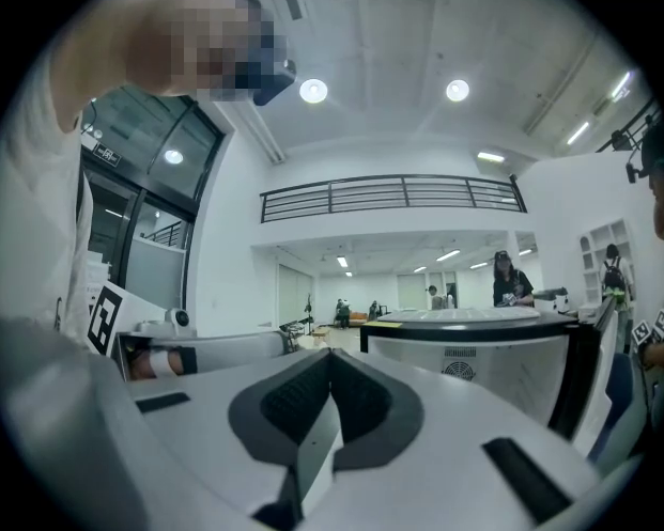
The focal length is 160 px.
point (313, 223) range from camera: 301 centimeters
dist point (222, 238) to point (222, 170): 125 centimeters
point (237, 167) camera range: 269 centimeters
